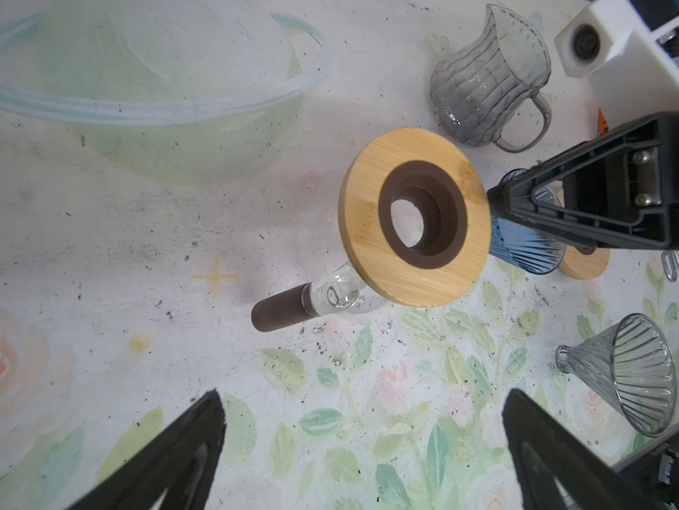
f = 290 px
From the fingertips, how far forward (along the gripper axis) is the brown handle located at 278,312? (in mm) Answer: Estimated 85 millimetres.
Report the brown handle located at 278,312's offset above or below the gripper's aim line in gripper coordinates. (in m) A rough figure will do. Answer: It's 0.03 metres down.
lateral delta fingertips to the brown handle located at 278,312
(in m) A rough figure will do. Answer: Best guess: 0.05 metres to the left.
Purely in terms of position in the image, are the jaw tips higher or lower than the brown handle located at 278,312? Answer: In the image, the jaw tips appear lower than the brown handle located at 278,312.
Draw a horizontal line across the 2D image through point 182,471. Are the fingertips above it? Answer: Yes.
